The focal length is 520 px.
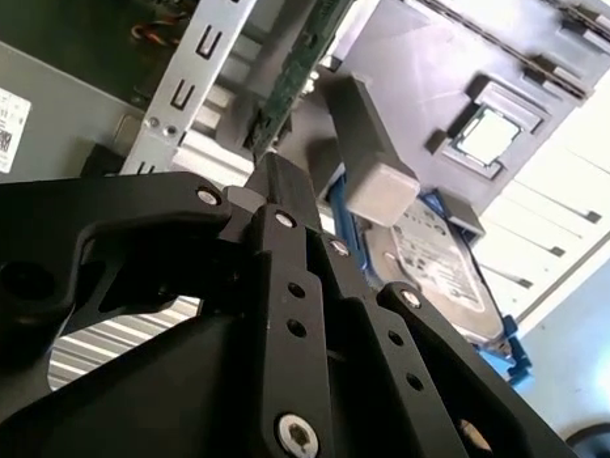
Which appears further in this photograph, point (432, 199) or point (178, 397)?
point (432, 199)

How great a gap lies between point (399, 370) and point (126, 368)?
43 mm

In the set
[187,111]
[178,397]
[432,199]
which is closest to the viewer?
[178,397]

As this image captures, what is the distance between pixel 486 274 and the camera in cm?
46.9

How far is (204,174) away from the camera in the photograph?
397 mm

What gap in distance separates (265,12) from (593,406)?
81.65 inches

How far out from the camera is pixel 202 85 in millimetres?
182

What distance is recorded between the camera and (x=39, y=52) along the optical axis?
0.628ft

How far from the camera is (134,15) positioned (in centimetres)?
28.2

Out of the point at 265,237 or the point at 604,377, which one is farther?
the point at 604,377

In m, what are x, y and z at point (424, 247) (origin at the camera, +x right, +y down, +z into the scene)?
(0.076, 0.012, 0.341)

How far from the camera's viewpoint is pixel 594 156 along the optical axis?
0.408 metres

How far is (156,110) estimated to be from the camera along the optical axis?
0.610 ft

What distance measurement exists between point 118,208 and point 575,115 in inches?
15.00

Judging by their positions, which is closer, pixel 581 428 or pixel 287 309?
pixel 287 309

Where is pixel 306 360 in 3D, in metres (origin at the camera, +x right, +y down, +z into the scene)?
(0.000, 0.019, 0.077)

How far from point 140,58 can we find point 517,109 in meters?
0.258

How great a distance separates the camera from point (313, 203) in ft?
0.484

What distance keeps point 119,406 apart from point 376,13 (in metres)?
0.317

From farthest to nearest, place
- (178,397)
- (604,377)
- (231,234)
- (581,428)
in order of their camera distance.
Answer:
(581,428)
(604,377)
(231,234)
(178,397)

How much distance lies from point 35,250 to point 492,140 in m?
0.352

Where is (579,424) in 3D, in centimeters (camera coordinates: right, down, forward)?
(99.5, 71.0, 200.8)

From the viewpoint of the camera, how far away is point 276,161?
15.7cm
